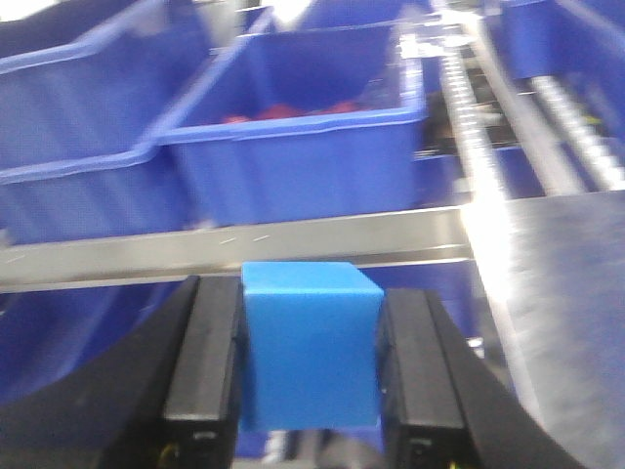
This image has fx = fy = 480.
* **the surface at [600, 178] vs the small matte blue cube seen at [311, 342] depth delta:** 570 millimetres
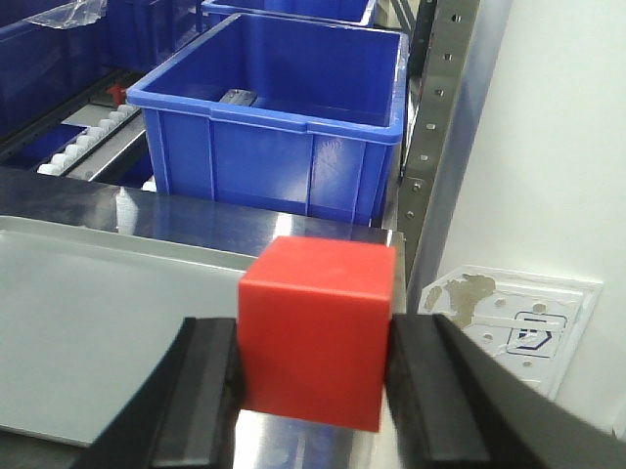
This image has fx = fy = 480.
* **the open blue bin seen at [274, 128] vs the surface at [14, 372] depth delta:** 201 millimetres
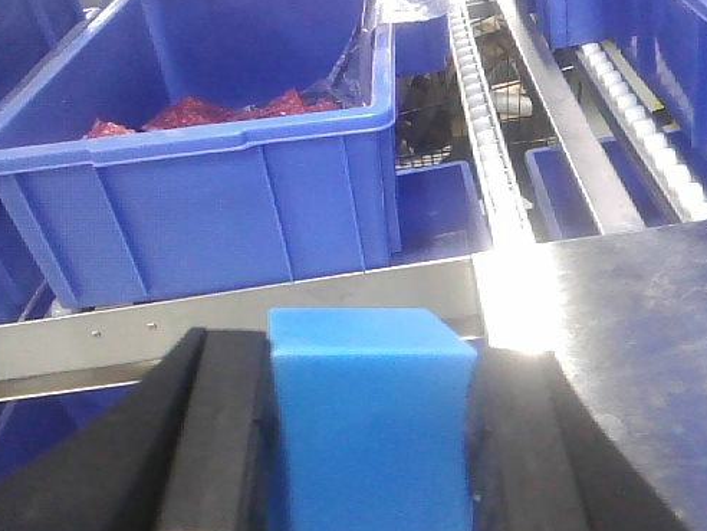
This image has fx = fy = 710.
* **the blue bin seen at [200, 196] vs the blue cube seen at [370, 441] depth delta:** 462 millimetres
